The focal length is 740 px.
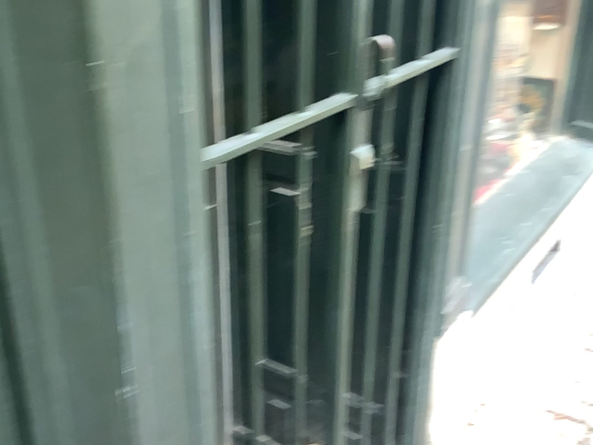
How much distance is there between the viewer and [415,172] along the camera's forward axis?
5.40ft

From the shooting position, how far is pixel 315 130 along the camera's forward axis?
46.1 inches

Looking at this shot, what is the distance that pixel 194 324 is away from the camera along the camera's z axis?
925 mm

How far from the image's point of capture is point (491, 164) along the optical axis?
3.02 m

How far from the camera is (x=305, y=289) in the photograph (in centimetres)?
129

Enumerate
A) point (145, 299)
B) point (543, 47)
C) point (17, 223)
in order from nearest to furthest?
point (17, 223)
point (145, 299)
point (543, 47)

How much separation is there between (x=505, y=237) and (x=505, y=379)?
17.4 inches

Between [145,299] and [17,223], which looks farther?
[145,299]

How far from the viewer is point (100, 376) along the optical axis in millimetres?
844

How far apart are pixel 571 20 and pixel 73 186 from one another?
2.77 meters

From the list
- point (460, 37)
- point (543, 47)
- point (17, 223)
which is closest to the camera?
point (17, 223)

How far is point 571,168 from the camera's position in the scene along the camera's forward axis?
2.91 metres

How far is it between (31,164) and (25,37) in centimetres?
13

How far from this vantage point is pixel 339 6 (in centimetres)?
161

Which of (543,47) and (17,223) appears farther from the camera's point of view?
(543,47)

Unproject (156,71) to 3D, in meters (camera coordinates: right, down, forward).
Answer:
(-0.15, -0.16, 0.79)

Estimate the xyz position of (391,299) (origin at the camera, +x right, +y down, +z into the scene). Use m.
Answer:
(0.23, 0.19, 1.85)

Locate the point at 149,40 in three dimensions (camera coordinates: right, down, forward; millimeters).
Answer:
(-154, -190, 775)

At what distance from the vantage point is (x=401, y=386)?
6.36 feet

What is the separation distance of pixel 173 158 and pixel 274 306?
0.46m

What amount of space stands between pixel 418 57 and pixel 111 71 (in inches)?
36.4

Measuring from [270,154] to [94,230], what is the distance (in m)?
0.41
